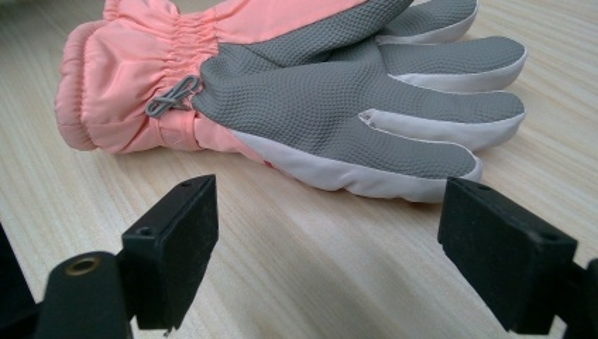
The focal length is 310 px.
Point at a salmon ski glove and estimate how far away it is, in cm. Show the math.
Location: (320, 86)
Edge pixels: (57, 100), (518, 100)
Size in pixels = 518 - 57 = 461 px
Physical size ~ 19.1 cm
Distance from the camera = focal length * physical size / size in pixels = 310 * 19.1 / 461 = 12.8 cm
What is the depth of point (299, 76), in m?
0.131
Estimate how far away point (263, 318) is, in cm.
12.4
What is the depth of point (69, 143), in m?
0.137
